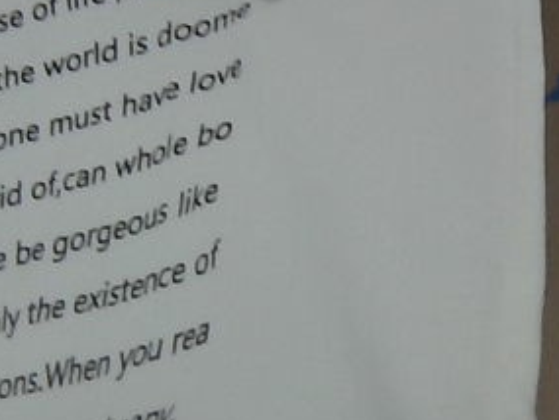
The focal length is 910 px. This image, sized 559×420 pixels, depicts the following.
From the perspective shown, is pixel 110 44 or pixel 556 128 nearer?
pixel 110 44

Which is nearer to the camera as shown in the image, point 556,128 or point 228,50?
point 228,50

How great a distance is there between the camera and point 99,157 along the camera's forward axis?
0.256 metres

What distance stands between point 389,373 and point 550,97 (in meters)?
0.159

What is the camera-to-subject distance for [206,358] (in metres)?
0.236

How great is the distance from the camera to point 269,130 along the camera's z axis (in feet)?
0.777

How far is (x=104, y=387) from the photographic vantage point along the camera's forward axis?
9.78 inches

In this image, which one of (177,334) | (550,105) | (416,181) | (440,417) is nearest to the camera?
(440,417)

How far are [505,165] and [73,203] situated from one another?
0.119 metres

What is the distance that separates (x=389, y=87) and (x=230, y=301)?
2.66 inches

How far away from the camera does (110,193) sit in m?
0.254

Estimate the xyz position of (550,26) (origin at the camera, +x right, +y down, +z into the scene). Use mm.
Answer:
(96, -65, 312)

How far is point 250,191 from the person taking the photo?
0.777 ft

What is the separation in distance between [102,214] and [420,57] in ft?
0.316

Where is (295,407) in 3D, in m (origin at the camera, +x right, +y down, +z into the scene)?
(0.004, 0.047, 0.218)

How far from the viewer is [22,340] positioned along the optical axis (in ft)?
0.851

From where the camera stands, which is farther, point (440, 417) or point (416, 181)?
point (416, 181)

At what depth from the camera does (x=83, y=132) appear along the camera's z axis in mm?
257

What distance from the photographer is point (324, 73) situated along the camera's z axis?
23.3 cm

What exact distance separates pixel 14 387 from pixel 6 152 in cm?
6.5

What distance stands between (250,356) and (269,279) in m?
0.019

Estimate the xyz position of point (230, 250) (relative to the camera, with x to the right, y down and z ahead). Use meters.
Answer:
(-0.012, 0.010, 0.238)

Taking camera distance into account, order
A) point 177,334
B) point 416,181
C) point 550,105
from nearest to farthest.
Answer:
point 416,181 → point 177,334 → point 550,105
